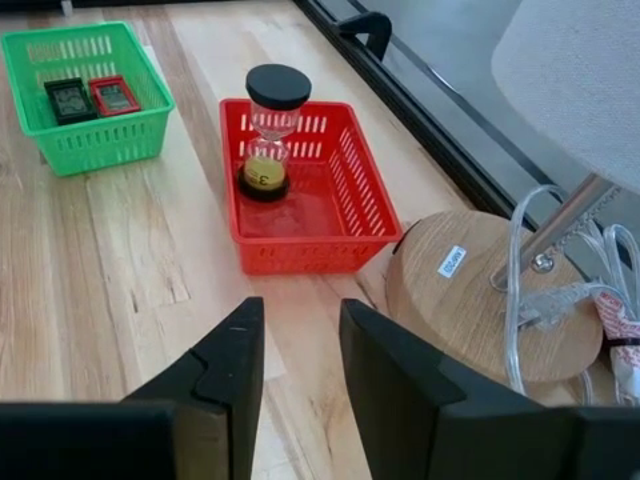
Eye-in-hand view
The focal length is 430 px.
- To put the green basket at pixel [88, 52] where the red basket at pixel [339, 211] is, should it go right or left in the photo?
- Right
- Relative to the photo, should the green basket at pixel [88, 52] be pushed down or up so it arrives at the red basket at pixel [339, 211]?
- Down
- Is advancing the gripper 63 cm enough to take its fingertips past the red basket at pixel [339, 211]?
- Yes
